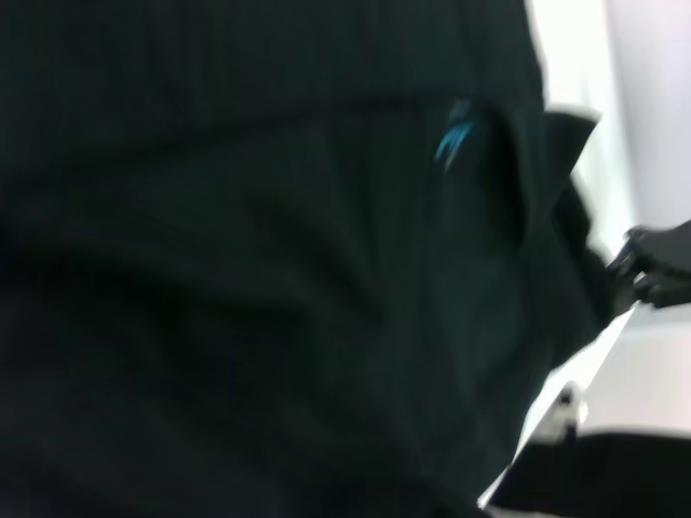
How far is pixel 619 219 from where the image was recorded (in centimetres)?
74.5

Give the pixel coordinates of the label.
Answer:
(454, 139)

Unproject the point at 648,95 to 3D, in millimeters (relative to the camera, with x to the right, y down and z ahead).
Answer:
(389, -211, 833)

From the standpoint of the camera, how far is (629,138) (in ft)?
2.807

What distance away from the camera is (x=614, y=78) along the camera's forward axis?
834 mm

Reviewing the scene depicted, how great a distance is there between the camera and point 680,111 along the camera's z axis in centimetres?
81.8

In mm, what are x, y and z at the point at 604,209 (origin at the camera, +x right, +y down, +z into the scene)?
(275, -55, 684)

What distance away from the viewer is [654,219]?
0.860m

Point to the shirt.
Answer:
[271, 269]

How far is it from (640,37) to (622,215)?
0.782 feet

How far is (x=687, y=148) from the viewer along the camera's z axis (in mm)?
824

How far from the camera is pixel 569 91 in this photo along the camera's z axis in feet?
2.054

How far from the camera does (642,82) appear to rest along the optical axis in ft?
2.731
